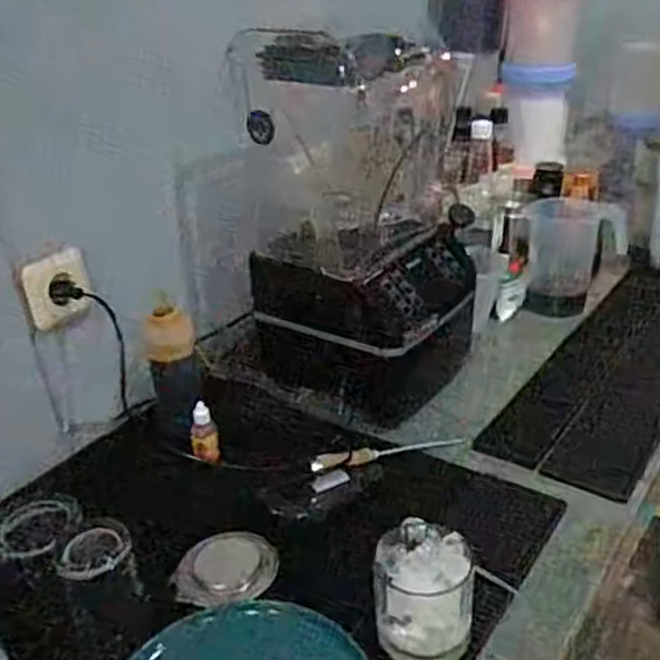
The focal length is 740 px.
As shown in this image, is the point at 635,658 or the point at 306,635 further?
the point at 635,658

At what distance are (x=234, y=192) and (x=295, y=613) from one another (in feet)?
2.273

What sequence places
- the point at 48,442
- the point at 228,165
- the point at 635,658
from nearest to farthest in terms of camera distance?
the point at 48,442
the point at 228,165
the point at 635,658

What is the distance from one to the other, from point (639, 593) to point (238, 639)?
143.5 cm

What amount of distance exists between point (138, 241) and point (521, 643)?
0.702 m

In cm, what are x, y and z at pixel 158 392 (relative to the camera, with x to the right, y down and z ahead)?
(-22.9, 8.3, 98.0)

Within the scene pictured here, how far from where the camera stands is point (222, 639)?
61.1 centimetres

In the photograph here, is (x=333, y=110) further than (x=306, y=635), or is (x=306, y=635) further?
(x=333, y=110)

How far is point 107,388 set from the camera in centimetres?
102.0

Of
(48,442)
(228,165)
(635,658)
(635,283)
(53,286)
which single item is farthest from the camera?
(635,658)

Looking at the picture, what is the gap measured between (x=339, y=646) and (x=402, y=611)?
61 mm

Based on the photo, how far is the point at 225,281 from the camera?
3.786ft

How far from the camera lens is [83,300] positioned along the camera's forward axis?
0.926m

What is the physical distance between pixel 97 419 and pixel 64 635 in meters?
0.399

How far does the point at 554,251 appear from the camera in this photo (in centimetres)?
124.8

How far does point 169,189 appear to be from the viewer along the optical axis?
104.7 cm

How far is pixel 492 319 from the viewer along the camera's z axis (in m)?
1.220

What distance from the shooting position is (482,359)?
1.147 metres

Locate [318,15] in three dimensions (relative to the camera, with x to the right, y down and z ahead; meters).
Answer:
(-0.022, -0.572, 1.336)

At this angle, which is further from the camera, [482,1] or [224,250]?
[482,1]

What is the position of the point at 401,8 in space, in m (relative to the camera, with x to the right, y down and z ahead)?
(0.141, -0.635, 1.452)

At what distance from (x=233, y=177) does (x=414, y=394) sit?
43.0 cm

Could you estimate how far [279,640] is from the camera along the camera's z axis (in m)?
0.616
